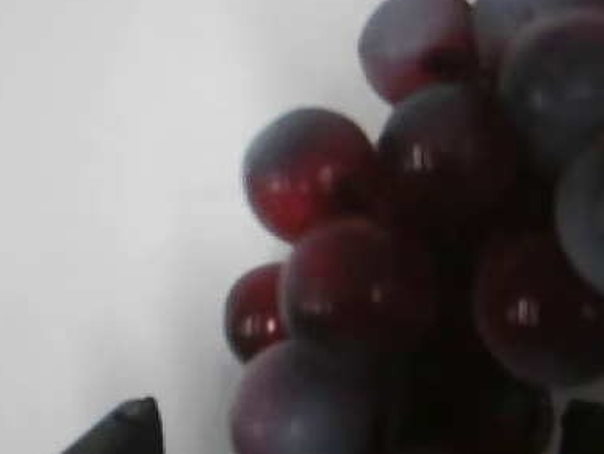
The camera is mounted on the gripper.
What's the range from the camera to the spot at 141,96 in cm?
About 15.3cm.

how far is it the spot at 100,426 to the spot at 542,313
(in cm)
It comes to 6.3cm.

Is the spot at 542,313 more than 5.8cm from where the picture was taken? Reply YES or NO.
YES

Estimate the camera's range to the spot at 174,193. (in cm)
About 15.3cm.

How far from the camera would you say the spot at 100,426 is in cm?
About 10.8cm.

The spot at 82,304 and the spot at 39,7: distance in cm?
It's about 5.9cm.

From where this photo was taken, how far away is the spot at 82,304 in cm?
Its depth is about 15.8cm.

